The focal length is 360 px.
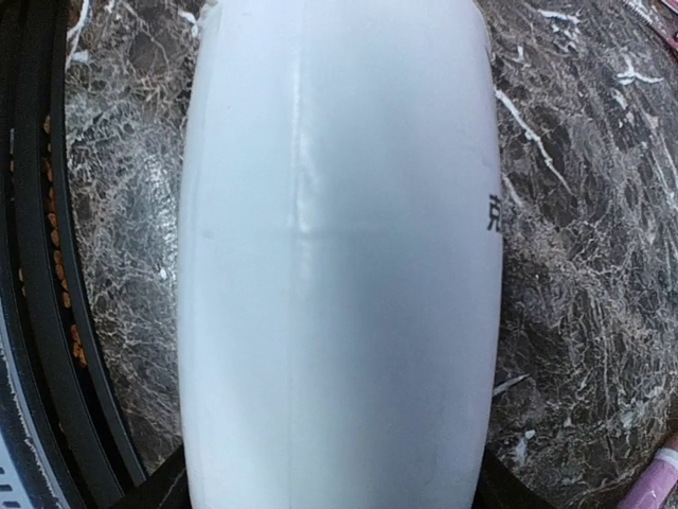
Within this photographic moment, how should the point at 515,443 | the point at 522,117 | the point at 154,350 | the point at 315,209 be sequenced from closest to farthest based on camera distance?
the point at 315,209 < the point at 515,443 < the point at 154,350 < the point at 522,117

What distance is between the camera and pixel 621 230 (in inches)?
6.26

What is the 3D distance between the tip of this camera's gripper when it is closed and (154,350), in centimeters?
8.9

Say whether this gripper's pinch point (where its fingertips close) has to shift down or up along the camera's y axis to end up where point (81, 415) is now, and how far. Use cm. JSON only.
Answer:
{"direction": "down", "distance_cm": 2.4}

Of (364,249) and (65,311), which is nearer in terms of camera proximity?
(364,249)

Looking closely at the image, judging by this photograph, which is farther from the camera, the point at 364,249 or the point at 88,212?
the point at 88,212

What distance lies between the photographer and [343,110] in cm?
5.3

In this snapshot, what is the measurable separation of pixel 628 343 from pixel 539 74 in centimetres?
16.1

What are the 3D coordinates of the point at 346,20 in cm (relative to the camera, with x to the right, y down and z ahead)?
(0.3, -4.0, 5.3)

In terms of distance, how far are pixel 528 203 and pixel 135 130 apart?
19.3cm

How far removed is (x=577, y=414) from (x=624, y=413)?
0.04m

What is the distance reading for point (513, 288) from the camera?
0.496ft

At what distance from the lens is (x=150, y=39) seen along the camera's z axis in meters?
0.16

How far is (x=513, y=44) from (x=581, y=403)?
204 mm

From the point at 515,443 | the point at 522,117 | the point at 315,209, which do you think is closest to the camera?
the point at 315,209

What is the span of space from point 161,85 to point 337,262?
0.16 m

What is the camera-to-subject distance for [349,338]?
52mm

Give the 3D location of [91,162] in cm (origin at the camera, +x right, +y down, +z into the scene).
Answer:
(-11.6, -4.5, 14.8)

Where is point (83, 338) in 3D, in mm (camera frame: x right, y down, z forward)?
(-113, 38, 138)

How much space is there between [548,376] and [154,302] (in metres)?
0.18

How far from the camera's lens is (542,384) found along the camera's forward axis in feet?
0.48

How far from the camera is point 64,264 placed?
0.14 m

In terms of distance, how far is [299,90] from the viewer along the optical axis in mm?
53

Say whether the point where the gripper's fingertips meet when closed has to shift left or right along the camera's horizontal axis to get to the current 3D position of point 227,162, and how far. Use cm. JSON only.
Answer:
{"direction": "left", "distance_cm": 1.7}

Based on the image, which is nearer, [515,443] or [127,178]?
[515,443]

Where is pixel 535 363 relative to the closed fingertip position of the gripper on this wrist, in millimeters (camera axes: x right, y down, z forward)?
(97, -1, 54)

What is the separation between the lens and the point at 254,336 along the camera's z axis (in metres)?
0.05
